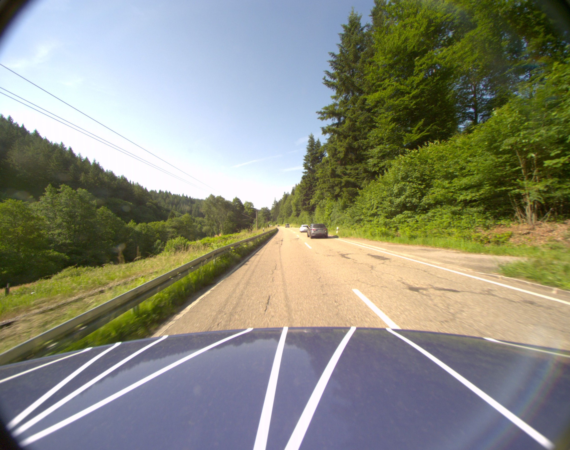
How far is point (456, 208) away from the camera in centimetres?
1263

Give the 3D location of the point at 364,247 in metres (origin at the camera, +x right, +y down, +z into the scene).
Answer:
(5.23, 1.35, 13.29)

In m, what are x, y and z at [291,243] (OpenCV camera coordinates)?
(0.47, 1.42, 17.27)

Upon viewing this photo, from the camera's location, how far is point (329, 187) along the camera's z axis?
2924cm

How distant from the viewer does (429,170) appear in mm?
14717

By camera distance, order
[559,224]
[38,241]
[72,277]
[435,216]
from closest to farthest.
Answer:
[559,224], [435,216], [72,277], [38,241]

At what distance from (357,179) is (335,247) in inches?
680

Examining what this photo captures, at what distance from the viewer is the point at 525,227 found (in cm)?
1012

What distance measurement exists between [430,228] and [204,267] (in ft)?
47.2

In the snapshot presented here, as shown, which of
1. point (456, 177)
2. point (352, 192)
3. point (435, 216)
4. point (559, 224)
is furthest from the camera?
point (352, 192)

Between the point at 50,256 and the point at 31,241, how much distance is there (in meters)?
3.92

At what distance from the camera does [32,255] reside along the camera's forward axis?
30161mm

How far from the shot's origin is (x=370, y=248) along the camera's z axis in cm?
1273

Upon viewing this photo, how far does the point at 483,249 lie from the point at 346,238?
1163 centimetres

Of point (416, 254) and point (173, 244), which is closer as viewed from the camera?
point (416, 254)

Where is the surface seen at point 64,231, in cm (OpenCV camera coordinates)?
(-6138, 122, 5531)

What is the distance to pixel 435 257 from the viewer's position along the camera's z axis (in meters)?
8.83

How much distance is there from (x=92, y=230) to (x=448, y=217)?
278ft

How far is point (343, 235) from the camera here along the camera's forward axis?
20.9 m

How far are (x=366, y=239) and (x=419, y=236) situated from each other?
4834 mm

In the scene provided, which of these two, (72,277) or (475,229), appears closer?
(475,229)

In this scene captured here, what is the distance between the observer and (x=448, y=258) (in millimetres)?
8609

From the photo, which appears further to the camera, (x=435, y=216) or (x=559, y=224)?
(x=435, y=216)
